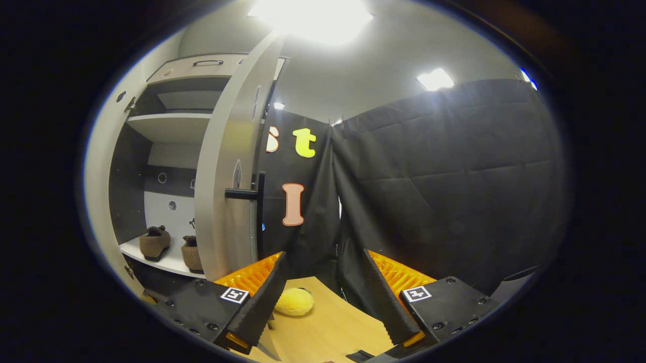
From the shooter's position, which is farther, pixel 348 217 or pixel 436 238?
pixel 348 217

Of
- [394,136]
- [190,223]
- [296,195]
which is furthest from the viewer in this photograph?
[296,195]

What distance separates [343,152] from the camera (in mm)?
1185

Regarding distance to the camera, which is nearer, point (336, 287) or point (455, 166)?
point (455, 166)

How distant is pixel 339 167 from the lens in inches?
48.20

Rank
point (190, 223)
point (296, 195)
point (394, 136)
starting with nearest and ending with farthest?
1. point (190, 223)
2. point (394, 136)
3. point (296, 195)

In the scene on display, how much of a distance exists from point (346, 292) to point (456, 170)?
44.98 inches

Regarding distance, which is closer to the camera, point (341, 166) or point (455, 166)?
point (455, 166)

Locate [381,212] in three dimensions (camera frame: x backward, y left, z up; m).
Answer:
(-0.841, -0.318, -0.168)

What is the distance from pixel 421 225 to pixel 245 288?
0.762m

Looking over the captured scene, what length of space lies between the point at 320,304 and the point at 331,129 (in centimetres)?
145.5

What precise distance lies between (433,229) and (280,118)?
1.297 m

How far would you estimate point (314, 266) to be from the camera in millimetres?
1056

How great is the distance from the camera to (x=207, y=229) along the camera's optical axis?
0.100 m

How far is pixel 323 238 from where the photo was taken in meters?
1.114

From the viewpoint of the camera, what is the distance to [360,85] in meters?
1.242

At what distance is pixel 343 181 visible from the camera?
1155 millimetres

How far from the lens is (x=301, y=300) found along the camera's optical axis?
468 mm

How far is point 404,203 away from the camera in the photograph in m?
0.729

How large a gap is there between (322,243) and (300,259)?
0.686 ft

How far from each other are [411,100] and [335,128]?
0.735m

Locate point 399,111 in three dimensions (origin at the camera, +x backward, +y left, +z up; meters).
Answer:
(-0.814, -0.462, 0.518)

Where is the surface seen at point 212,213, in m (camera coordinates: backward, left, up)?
(-0.104, 0.089, -0.026)
